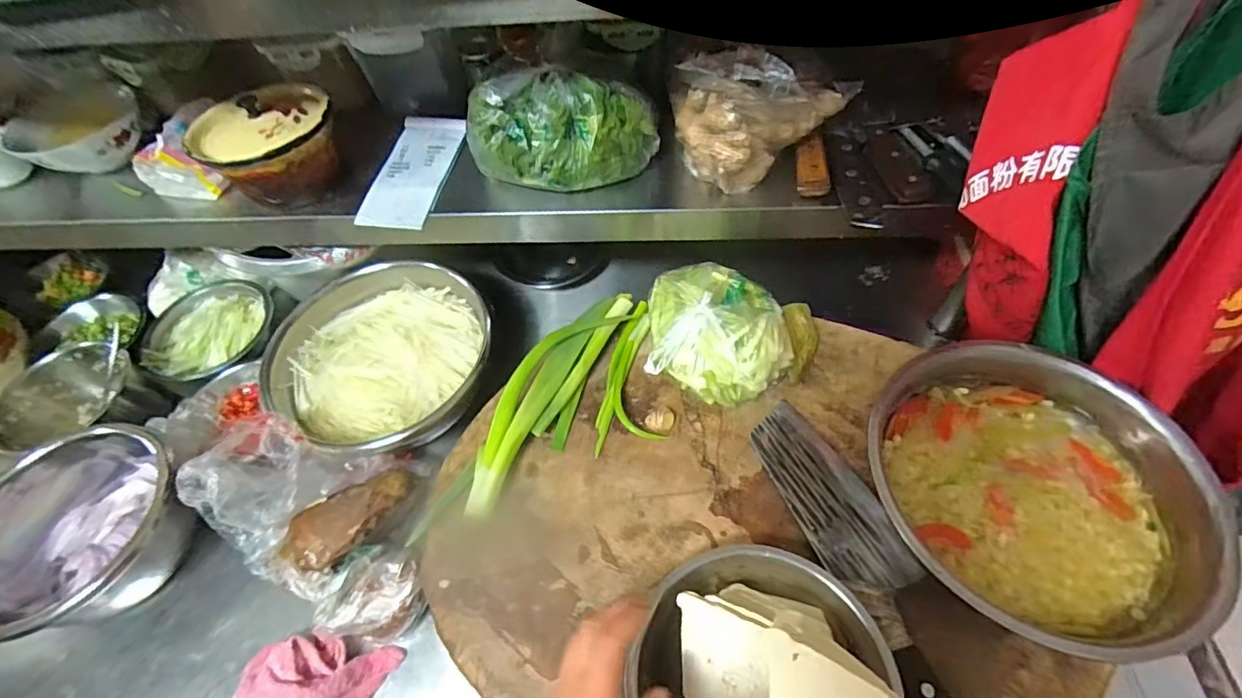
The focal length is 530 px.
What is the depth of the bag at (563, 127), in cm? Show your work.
Opposite edges: (466, 127), (657, 127)
True size ≈ 20.0 cm
Size in the image = 657 - 466 = 191 px
Depth = focal length × true size / size in the image = 530 × 20.0 / 191 = 55.5 cm
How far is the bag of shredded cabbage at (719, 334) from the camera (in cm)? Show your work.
Opposite edges: (647, 355), (794, 355)
True size ≈ 15.2 cm
Size in the image = 794 - 647 = 147 px
Depth = focal length × true size / size in the image = 530 × 15.2 / 147 = 54.8 cm
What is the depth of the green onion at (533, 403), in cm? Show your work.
Opposite edges: (628, 294), (465, 513)
True size ≈ 28.2 cm
Size in the image = √((628 - 465)² + (513 - 294)²) = 273 px
Depth = focal length × true size / size in the image = 530 × 28.2 / 273 = 54.7 cm
